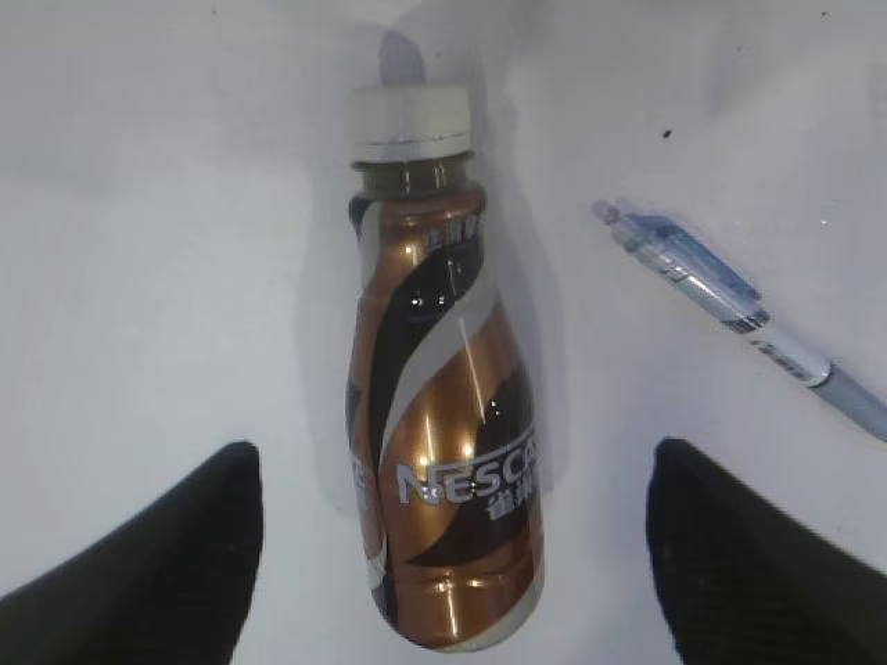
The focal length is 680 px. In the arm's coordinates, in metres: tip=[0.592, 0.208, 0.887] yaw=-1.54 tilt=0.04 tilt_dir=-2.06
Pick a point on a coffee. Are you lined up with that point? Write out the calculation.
Coffee: pixel (440, 442)
Where the gripper would land: (446, 341)
Gap right in the picture ~ -0.002 m
Gap up in the picture ~ -0.027 m
Picture right, in the arm's axes = (cos(yaw), sin(yaw)) = (cos(-1.54), sin(-1.54)) = (0.031, -1.000)
Picture up, in the arm's axes = (-sin(yaw), cos(yaw)) = (1.000, 0.031)
Move = gap right * picture right + gap up * picture up = -0.002 * (0.031, -1.000) + (-0.027) * (1.000, 0.031) = (-0.027, 0.001) m
Target = tip + move = (0.592, 0.208) + (-0.027, 0.001) = (0.565, 0.209) m
Length of the move = sqrt((-0.027)**2 + 0.001**2) = 0.027 m
Lined up (within 0.02 m)? 0.027 >= 0.02, so no
